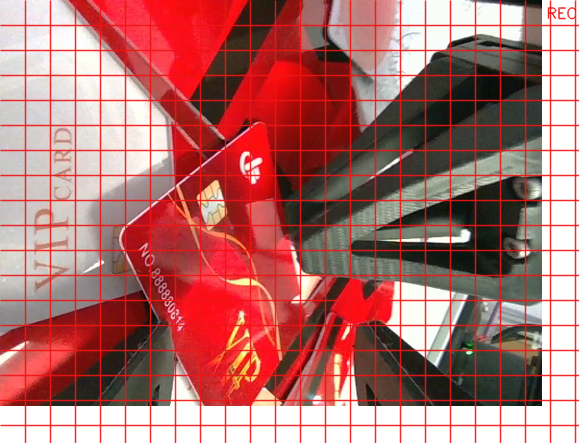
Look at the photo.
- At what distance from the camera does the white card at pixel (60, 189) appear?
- I'd estimate 7.6cm.
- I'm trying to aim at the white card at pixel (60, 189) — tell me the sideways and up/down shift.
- The move is 3.9cm to the left and 4.1cm up.
